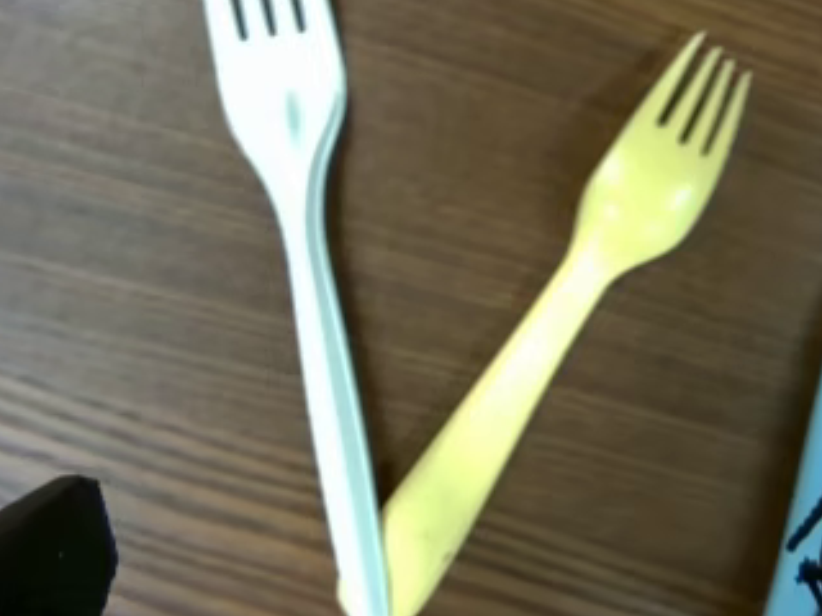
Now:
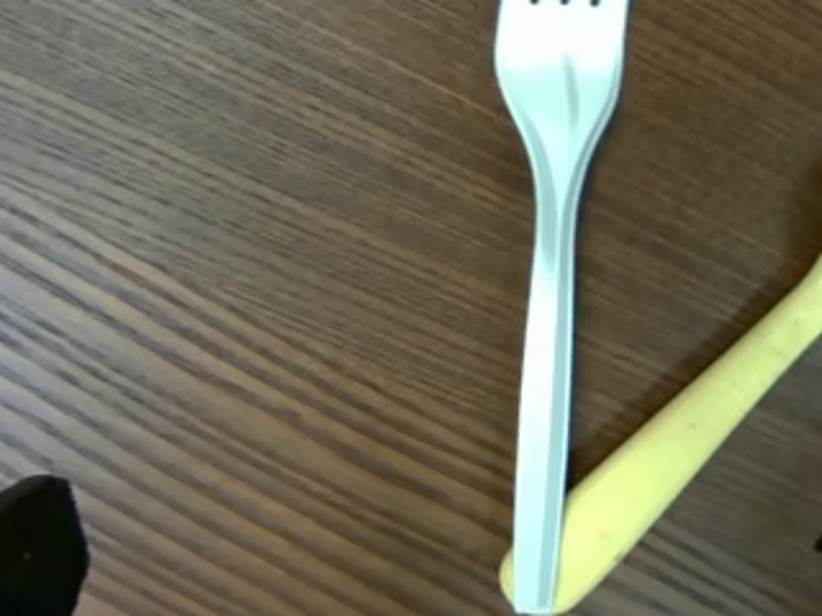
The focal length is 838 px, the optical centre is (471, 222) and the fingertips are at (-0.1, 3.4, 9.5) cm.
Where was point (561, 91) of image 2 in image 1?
[283, 118]
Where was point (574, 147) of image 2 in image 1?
[307, 168]
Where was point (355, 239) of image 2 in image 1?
[129, 292]
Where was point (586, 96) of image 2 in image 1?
[308, 118]
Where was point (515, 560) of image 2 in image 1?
[343, 580]
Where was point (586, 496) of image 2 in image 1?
[402, 505]
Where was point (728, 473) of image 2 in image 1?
[544, 455]
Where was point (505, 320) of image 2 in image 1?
[289, 344]
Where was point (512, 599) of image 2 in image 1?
out of view
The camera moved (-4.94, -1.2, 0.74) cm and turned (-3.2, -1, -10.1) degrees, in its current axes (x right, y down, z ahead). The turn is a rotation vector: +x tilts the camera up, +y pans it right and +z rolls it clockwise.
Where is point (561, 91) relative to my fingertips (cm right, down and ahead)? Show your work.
Same point in image 1: (283, 118)
Lens distortion: small
Corrected for the turn = (283, 118) rotated by (3.2, 1, 10.1) degrees = (322, 40)
Shift in x = 322 - 561 = -239 px
Pixels from centre = 322 - 471 = -149 px
Depth = (focal length · move right - pixels from centre · move ahead) / shift = (838 · (-4.94) - (-149) · 0.74) / (-239) = (-4139.72 - (-110.26)) / (-239) = -4029.46 / (-239) = 16.9 cm
Right of the camera = (x - centre x) · depth / focal length = (561 - 471) · 16.9 / 838 = 1.8 cm
Down from the camera = (y - centre y) · depth / focal length = (91 - 222) · 16.9 / 838 = -2.6 cm
Offset = (right, down, depth) - fingertips = (1.8, -2.6, 16.9) - (-0.1, 3.4, 9.5) = (1.9, -6.0, 7.4) cm
Between the fingers? no
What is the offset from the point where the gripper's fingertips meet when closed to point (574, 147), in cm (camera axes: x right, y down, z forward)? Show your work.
Same point in image 1: (307, 168)
Lens distortion: small
Corrected for the turn = (307, 168) rotated by (3.2, 1, 10.1) degrees = (337, 94)
Shift in x = 337 - 574 = -237 px
Pixels from centre = 337 - 471 = -134 px
Depth = (focal length · move right - pixels from centre · move ahead) / shift = (838 · (-4.94) - (-134) · 0.74) / (-237) = (-4139.72 - (-99.16)) / (-237) = -4040.56 / (-237) = 17.0 cm
Right of the camera = (x - centre x) · depth / focal length = (574 - 471) · 17.0 / 838 = 2.1 cm
Down from the camera = (y - centre y) · depth / focal length = (147 - 222) · 17.0 / 838 = -1.5 cm
Offset = (right, down, depth) - fingertips = (2.1, -1.5, 17.0) - (-0.1, 3.4, 9.5) = (2.2, -4.9, 7.5) cm
Between the fingers? no
